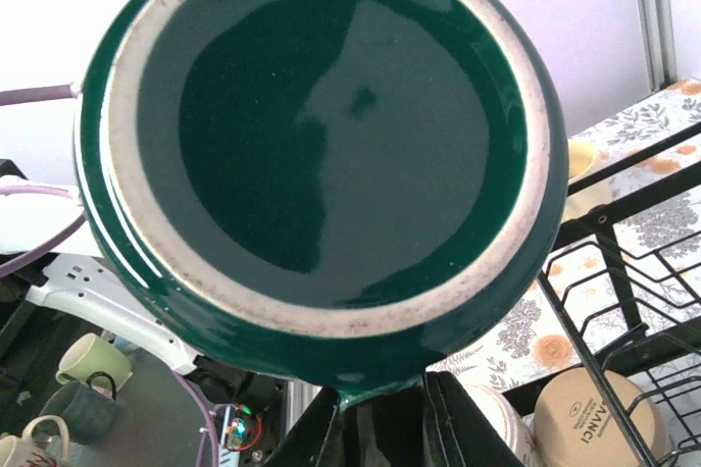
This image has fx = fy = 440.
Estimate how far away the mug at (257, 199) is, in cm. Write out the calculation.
Real span ~ 8.0 cm
Edge pixels: (83, 199), (563, 199)
Apparent span = 563 - 83 = 480 px
Depth = focal length * real span / apparent span = 440 * 8.0 / 480 = 7.3 cm
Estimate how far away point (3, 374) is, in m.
3.079
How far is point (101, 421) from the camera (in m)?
0.785
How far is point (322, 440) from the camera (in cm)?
6.4
